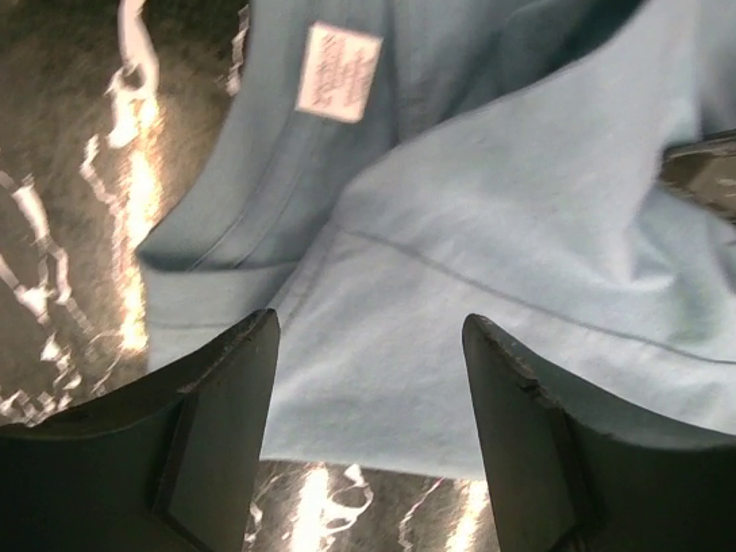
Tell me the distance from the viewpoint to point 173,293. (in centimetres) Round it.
18 cm or so.
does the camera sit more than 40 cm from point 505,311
no
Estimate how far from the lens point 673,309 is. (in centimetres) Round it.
Point 673,309 sits about 20 cm away.
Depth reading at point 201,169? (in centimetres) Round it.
Roughly 17 cm.
